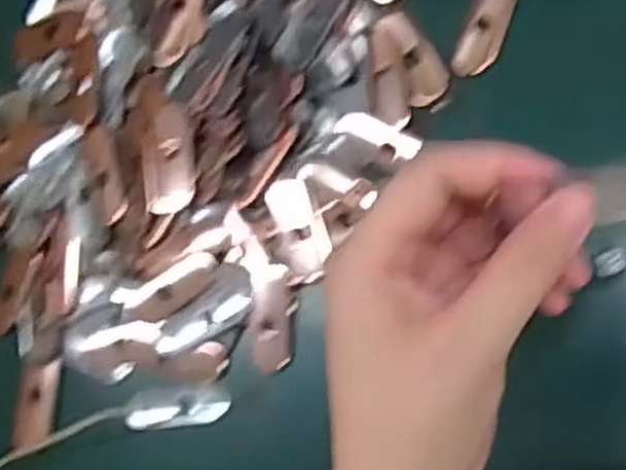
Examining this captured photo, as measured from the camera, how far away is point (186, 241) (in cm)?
41.9

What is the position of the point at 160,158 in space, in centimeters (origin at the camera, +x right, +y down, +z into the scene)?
(-6.9, -3.5, 41.7)

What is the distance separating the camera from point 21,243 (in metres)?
0.446

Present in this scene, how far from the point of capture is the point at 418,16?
0.393m

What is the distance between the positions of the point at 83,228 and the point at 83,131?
4.8cm

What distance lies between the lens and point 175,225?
41.9 cm

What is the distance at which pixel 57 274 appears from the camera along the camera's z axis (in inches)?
17.38

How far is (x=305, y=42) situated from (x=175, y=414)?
0.630 ft

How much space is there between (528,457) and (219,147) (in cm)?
20.5

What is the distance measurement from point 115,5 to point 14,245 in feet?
0.422

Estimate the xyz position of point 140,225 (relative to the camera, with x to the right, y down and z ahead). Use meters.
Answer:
(-0.081, -0.003, 0.425)

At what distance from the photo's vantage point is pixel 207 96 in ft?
1.353

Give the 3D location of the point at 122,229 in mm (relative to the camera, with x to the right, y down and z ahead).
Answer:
(-89, -1, 427)

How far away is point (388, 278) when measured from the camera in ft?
0.766

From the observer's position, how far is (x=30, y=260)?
444 millimetres

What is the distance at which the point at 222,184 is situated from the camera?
40.9 centimetres

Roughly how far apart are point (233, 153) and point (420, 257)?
168mm
